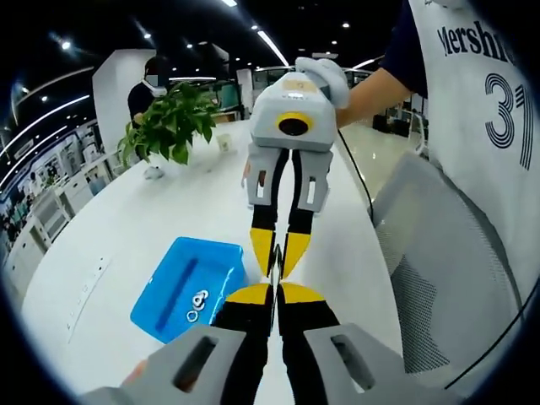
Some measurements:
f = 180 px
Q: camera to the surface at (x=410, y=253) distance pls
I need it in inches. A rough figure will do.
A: 9
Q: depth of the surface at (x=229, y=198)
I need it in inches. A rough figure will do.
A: 18
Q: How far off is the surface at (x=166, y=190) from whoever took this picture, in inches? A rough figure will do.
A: 21
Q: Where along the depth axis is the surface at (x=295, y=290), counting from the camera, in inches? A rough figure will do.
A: 4
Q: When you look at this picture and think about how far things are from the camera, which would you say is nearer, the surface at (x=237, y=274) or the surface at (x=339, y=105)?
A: surface at (x=339, y=105)
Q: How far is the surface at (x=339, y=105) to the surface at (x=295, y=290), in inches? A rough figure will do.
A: 6
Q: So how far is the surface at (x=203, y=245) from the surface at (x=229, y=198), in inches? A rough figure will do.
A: 8
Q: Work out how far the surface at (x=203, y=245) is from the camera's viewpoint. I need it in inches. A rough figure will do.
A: 10
